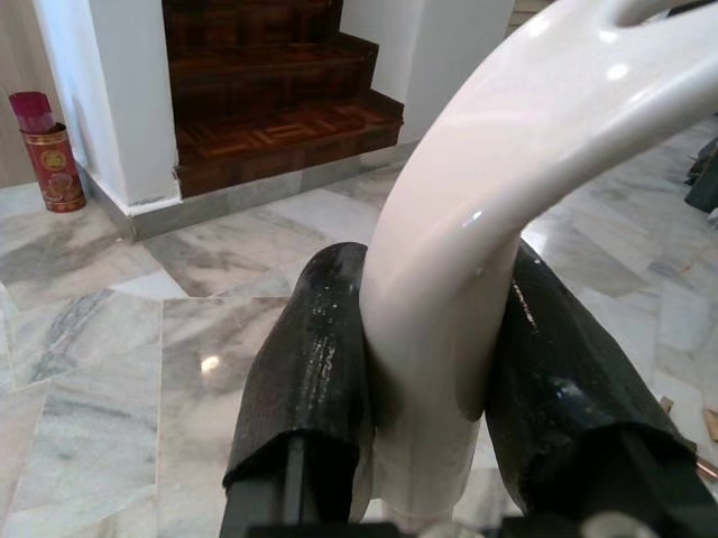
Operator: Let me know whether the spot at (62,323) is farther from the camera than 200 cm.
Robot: nope
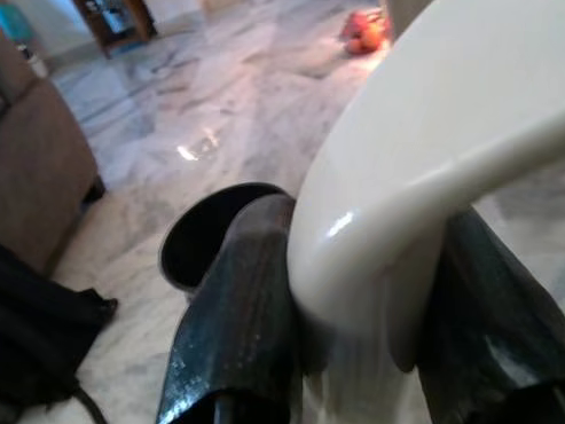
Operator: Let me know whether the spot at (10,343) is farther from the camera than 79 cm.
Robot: yep
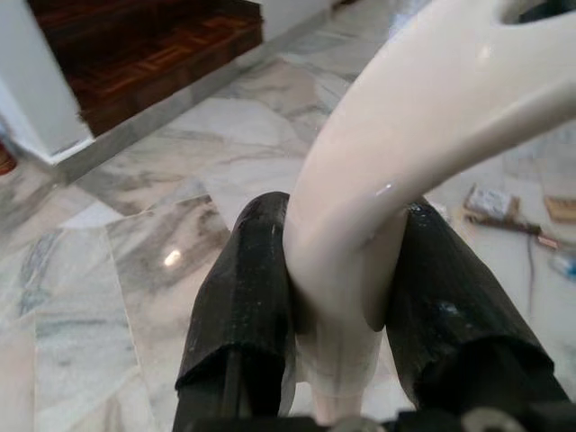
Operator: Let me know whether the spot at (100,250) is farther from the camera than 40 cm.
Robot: yep
